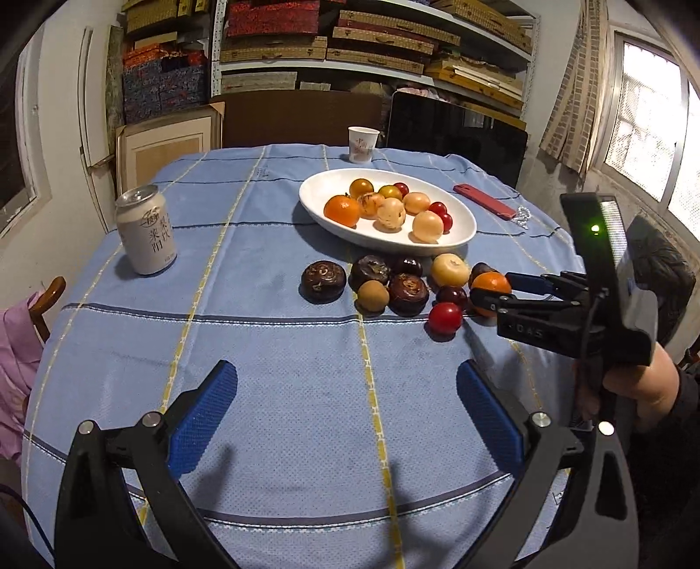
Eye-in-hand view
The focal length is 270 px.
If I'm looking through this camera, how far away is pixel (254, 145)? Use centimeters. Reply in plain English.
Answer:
118.0 cm, roughly.
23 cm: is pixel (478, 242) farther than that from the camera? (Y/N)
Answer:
Y.
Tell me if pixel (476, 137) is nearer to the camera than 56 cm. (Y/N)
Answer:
N.
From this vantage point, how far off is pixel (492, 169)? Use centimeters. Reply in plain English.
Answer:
142.0 cm or so.
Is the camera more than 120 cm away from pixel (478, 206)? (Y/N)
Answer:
N.
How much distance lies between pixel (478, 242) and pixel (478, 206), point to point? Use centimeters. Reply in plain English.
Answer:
The distance is about 17.1 cm.
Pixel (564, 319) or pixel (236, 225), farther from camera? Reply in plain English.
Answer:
Pixel (236, 225) is further away.
